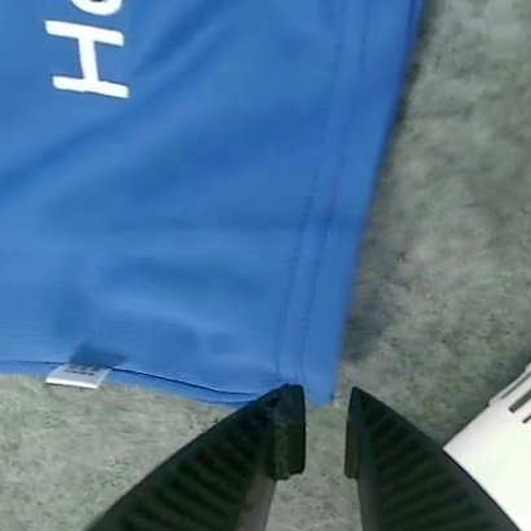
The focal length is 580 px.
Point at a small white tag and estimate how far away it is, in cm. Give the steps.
Pixel: (86, 376)
Endpoints: (51, 373), (104, 379)
Size in pixels = √((104 - 51)² + (379 - 373)²) = 53 px
Actual size ≈ 1.8 cm
Distance from the camera = focal length · actual size / size in pixels = 580 · 1.8 / 53 = 19.7 cm
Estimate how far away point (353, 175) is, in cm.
17.1
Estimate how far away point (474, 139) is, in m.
0.166
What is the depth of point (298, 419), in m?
0.124
